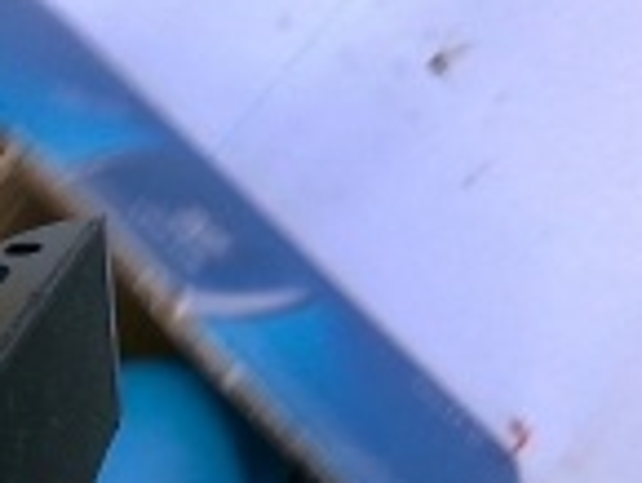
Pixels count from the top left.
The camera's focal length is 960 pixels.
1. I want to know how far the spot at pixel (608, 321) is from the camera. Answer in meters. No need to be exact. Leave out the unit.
0.34
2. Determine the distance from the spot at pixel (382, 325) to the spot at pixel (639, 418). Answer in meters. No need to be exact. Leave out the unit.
0.10
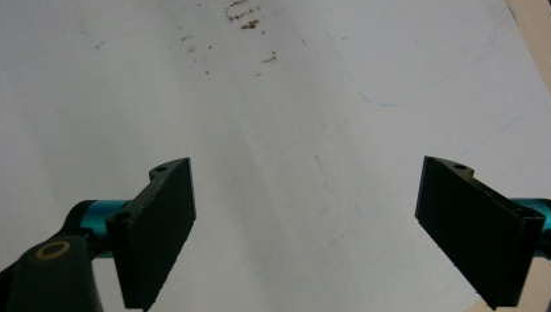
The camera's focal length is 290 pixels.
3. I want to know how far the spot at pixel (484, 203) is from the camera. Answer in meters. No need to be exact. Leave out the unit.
0.07
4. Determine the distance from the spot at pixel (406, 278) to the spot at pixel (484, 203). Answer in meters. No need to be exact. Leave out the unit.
0.21
